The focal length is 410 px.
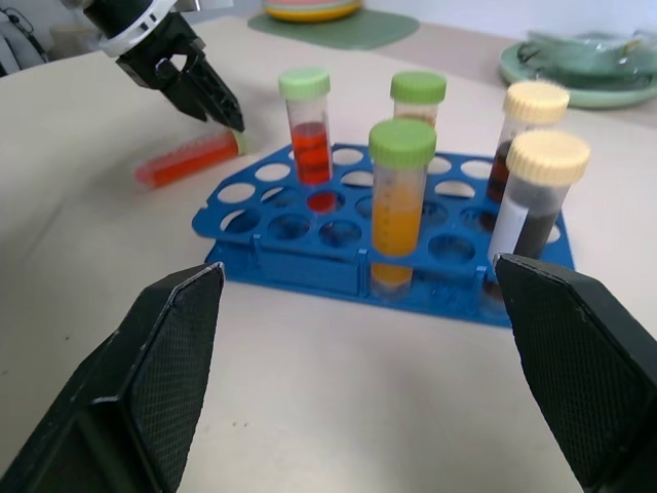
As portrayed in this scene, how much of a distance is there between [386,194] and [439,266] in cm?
5.4

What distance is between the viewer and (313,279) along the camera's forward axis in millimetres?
268

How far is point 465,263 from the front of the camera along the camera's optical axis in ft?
0.802

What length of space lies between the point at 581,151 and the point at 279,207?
183mm

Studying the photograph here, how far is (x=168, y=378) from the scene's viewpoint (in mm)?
66

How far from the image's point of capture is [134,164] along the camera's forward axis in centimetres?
41.1

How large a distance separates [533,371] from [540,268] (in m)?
0.021

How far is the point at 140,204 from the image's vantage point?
35.9cm

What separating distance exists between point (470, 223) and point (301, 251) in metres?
0.116

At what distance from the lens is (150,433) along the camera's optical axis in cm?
6.0

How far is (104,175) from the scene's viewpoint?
39.9 cm

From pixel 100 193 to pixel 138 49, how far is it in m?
0.140

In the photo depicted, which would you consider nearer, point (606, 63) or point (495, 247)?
point (495, 247)

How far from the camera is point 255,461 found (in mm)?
198

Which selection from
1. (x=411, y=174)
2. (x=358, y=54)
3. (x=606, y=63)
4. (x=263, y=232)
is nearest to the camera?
(x=411, y=174)

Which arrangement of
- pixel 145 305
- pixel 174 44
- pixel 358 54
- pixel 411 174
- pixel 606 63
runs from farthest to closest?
pixel 358 54 → pixel 606 63 → pixel 174 44 → pixel 411 174 → pixel 145 305

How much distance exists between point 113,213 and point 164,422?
33.4 centimetres

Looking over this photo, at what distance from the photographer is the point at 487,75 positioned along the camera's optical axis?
21.40 inches

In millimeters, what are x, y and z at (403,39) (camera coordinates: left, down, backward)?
(-134, -346, -675)

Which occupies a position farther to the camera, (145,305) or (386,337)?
(386,337)

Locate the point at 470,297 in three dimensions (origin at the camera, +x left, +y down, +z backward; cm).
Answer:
(-9.0, 3.2, -24.7)

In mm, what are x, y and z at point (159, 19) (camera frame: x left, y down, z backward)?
(122, -168, -296)

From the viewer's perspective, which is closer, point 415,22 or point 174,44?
point 174,44
